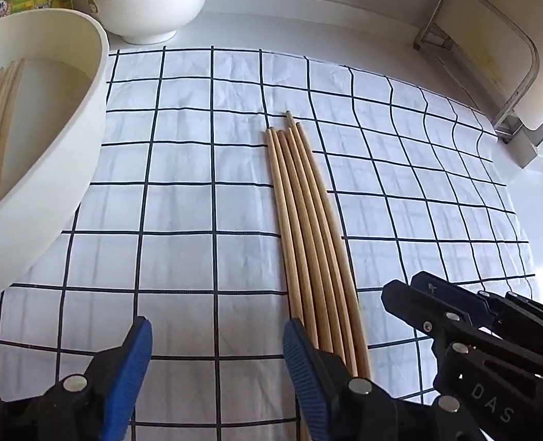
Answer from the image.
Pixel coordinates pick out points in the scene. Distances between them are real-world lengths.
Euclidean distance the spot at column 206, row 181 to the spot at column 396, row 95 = 236 millimeters.
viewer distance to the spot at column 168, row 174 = 216 millimeters.
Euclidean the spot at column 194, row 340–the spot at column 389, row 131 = 271 millimeters.
